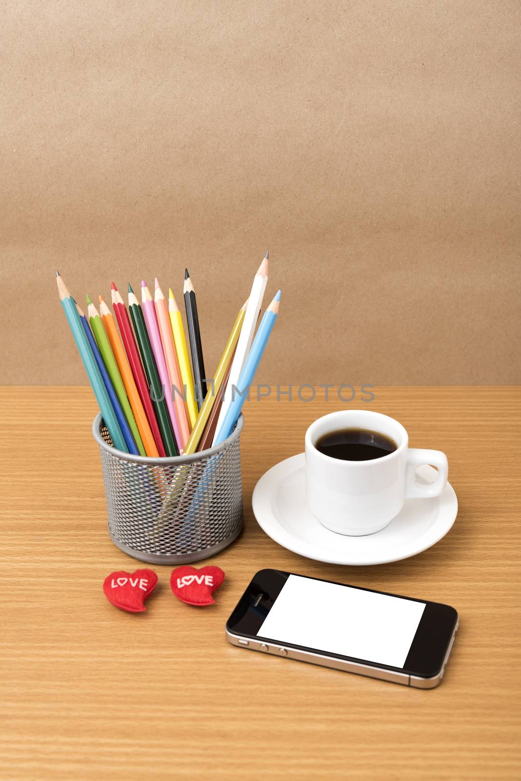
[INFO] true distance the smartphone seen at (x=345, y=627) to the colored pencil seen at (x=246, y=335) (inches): 6
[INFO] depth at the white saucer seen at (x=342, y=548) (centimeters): 59
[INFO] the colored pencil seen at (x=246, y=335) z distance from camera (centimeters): 59
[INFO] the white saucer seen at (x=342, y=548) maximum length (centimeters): 11
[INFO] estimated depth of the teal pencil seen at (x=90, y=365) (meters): 0.59
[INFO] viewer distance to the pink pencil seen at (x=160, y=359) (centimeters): 60
